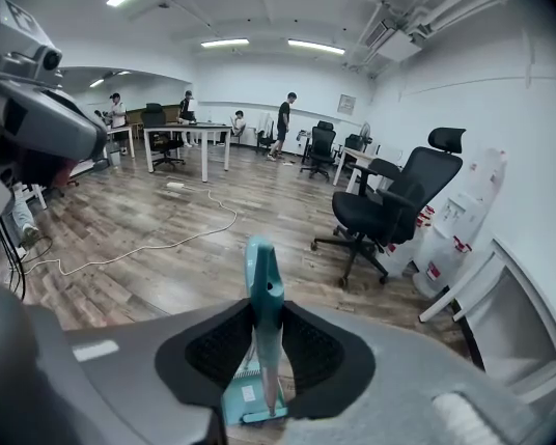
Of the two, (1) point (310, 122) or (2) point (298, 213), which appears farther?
(1) point (310, 122)

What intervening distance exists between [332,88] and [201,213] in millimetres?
4697

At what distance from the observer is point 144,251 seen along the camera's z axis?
0.881 m

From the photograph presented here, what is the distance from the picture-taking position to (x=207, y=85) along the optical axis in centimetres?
374.6

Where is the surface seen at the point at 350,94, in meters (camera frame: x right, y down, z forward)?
(2.027, -3.505, 3.449)

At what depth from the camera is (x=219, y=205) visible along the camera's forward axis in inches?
61.38

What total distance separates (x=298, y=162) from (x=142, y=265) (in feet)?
13.143

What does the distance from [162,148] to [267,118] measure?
2892 mm

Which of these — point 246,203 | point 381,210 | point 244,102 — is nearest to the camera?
point 381,210

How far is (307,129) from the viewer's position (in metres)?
4.204

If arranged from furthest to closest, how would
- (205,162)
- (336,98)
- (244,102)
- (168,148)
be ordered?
(244,102) → (336,98) → (168,148) → (205,162)

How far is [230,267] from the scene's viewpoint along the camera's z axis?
37.91 inches

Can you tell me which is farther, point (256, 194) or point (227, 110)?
point (227, 110)

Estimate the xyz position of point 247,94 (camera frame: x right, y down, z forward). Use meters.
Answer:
(-0.852, -3.795, 3.854)

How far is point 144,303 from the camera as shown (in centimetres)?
61.2

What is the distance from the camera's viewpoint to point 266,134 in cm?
401.6

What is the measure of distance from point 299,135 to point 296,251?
3555 millimetres

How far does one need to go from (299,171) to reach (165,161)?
2.602 meters

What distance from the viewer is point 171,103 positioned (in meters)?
3.969

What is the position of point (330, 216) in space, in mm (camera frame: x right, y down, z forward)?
(624, -75, 1824)

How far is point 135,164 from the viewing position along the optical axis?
2315mm

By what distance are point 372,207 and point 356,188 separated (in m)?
2.241
